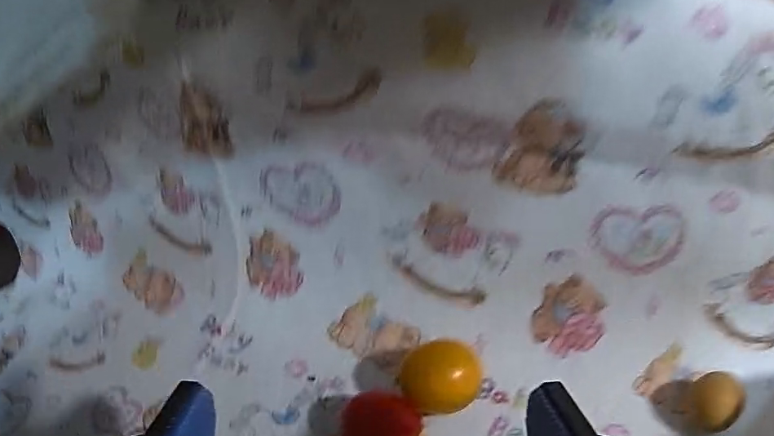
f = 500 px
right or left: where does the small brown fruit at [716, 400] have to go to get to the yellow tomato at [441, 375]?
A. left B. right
A

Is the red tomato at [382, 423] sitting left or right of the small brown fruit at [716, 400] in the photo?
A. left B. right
A

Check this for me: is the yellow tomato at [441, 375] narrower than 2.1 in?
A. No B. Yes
B

